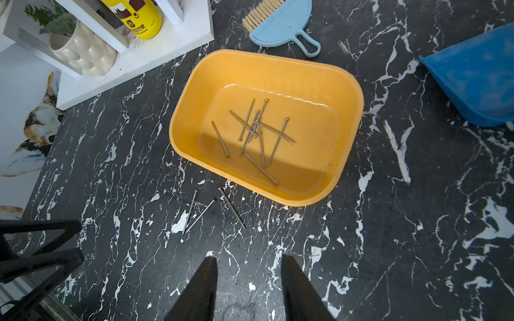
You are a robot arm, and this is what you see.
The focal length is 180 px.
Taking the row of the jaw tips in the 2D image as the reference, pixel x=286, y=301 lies below it.
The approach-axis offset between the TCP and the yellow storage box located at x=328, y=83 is 7 inches.
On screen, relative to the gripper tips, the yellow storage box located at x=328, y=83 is higher.
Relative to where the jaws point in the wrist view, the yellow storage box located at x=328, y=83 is 3 inches up.
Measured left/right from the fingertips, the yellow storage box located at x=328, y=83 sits 4 inches to the right.
